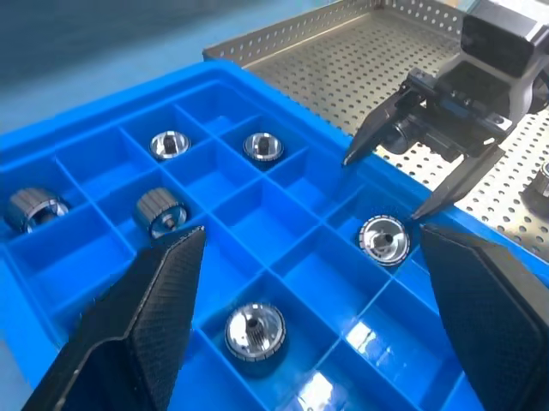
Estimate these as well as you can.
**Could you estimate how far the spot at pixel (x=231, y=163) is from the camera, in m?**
0.264 m

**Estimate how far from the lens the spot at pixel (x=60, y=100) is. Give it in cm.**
34.7 cm

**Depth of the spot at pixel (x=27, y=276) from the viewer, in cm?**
18.2 cm

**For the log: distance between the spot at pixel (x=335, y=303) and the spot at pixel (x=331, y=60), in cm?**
37.5 cm

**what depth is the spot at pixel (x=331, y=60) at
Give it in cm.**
47.2 cm

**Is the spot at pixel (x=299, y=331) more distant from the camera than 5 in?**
yes

